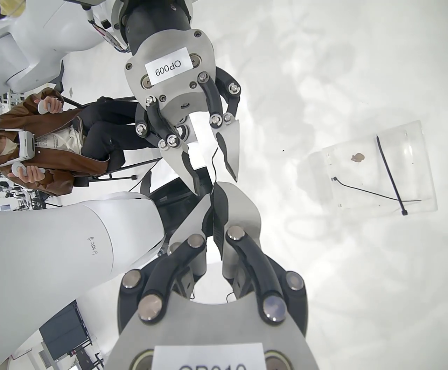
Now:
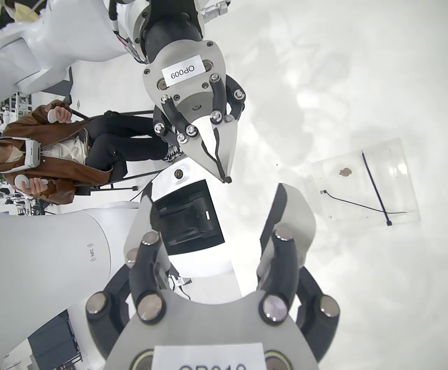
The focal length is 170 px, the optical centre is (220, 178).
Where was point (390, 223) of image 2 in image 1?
[406, 212]
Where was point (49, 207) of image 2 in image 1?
[50, 199]
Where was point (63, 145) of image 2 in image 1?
[57, 135]
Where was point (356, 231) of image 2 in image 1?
[367, 220]
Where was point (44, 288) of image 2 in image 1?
[46, 284]
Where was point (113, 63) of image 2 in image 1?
[104, 47]
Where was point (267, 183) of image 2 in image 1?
[272, 170]
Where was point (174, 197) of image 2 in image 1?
[174, 186]
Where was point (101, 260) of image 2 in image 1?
[103, 252]
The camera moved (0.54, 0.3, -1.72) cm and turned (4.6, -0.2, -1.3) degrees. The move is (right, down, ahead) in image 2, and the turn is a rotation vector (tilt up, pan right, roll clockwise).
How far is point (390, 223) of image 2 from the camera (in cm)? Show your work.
In image 1: (406, 212)
Lens distortion: too large to triangulate
Depth by eye ≈ 19.9 cm
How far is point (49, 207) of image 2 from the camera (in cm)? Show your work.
In image 1: (50, 199)
Lens distortion: too large to triangulate
Depth by eye ≈ 230.6 cm
